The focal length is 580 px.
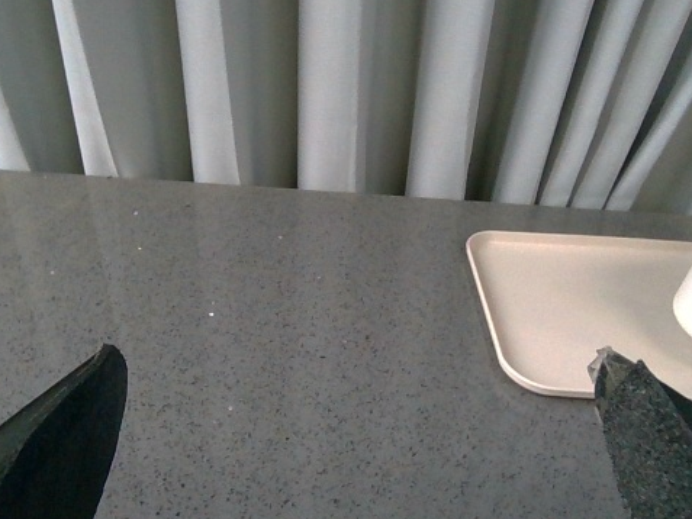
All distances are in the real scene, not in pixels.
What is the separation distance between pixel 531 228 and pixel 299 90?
295mm

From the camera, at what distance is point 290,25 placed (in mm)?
613

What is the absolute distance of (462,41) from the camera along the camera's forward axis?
578 mm

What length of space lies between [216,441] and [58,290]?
0.758 ft

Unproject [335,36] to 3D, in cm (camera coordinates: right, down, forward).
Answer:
(-1.1, -22.6, 58.2)

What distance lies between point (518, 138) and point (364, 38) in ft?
0.66

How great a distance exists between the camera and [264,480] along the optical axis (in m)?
0.35

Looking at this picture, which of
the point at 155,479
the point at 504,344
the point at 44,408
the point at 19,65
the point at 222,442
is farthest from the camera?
the point at 19,65

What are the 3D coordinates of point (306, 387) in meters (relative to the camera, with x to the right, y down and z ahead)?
(-0.029, 0.092, 0.419)

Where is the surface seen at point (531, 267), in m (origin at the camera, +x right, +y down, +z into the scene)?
(0.179, 0.007, 0.575)

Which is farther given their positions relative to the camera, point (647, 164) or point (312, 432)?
point (647, 164)

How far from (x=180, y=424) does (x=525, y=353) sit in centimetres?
26.9

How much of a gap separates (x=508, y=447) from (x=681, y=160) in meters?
0.46

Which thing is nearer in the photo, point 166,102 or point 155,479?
point 155,479

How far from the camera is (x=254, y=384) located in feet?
1.37

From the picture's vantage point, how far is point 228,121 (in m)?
0.64

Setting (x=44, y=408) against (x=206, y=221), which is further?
(x=206, y=221)

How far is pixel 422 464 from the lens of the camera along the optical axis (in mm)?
372

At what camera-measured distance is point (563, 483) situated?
14.51 inches

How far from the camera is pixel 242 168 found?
68.4 cm

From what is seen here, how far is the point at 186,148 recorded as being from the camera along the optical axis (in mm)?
710

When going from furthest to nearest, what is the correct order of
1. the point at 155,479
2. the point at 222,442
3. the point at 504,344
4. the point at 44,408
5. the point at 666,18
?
the point at 666,18 → the point at 504,344 → the point at 222,442 → the point at 155,479 → the point at 44,408

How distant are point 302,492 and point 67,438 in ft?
0.96
